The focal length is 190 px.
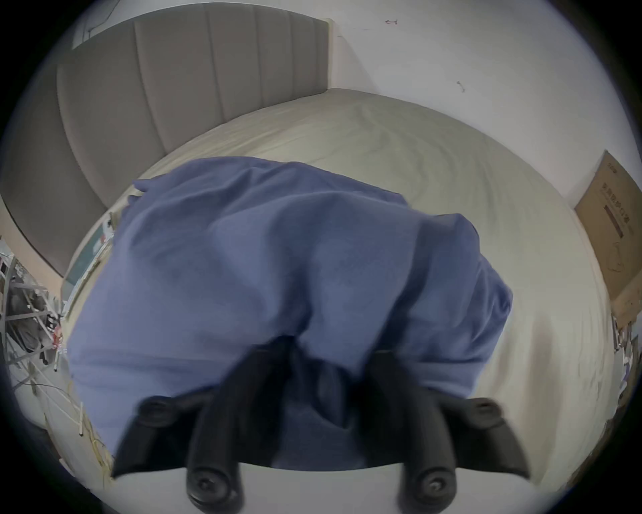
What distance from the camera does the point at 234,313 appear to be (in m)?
0.099

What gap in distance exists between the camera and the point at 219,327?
0.095 metres

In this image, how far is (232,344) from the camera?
0.093 metres

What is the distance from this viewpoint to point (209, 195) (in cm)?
14.8

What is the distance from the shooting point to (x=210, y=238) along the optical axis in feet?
0.421

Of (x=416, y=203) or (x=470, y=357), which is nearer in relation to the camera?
(x=470, y=357)

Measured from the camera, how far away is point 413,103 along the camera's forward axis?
0.577 meters

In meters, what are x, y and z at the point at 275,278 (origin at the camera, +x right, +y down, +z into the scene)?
(-0.024, 0.010, 0.096)

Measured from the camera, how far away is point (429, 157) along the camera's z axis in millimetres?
235

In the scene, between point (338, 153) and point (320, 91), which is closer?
point (338, 153)

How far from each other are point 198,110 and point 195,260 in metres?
0.382

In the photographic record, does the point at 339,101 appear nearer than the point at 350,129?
No

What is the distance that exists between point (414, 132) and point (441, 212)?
0.861ft

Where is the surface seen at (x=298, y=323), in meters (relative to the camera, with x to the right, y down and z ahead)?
(-0.012, 0.035, 0.099)

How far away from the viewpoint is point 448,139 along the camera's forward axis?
1.028 feet

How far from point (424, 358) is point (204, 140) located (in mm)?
452

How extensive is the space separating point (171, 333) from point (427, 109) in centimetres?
94.6

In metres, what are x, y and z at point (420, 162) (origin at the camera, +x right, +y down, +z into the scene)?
(0.139, -0.134, 0.221)

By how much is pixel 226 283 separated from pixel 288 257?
1.85 inches

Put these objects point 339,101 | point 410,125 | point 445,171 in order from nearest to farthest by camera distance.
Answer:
point 445,171, point 410,125, point 339,101

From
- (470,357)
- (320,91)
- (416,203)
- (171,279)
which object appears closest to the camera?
(470,357)

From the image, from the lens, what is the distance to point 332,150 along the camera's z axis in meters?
0.225

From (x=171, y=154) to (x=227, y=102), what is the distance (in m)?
0.187
